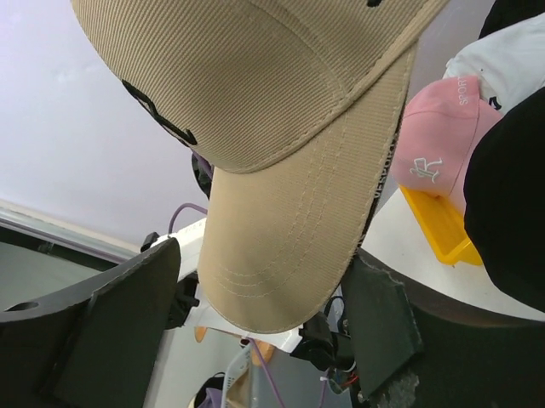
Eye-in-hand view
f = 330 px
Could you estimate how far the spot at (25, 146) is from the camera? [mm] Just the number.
734
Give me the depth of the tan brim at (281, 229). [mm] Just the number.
131
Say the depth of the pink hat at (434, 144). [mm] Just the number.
467
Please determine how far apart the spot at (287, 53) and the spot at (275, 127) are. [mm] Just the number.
26
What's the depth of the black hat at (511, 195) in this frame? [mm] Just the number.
207
